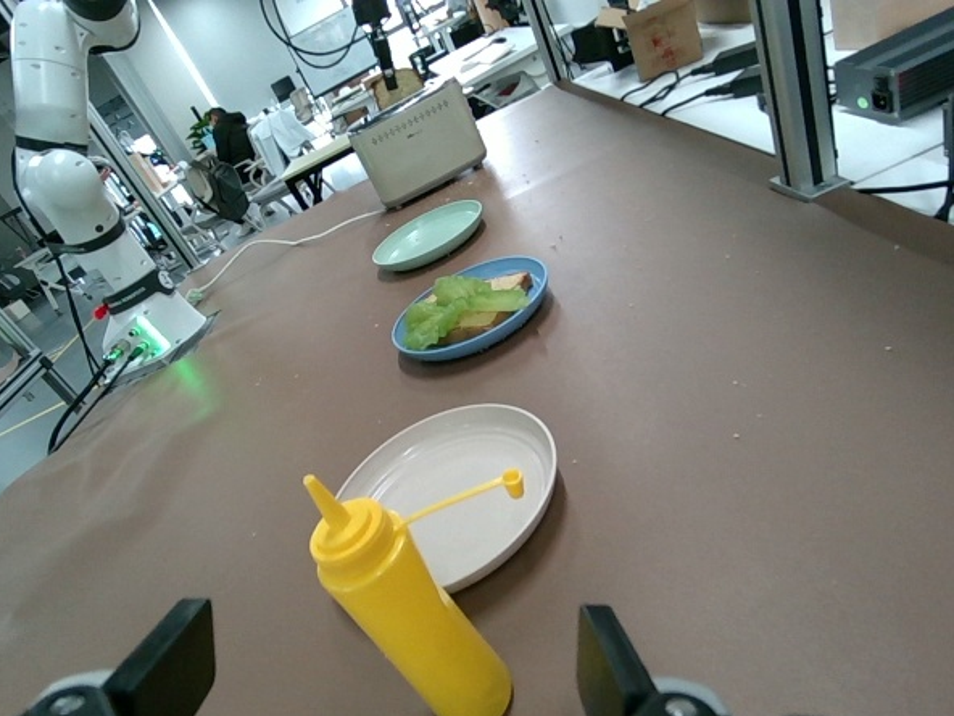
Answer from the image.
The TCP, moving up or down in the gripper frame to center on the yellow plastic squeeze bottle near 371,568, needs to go 0.030m down.
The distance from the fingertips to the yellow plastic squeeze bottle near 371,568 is 0.110m.
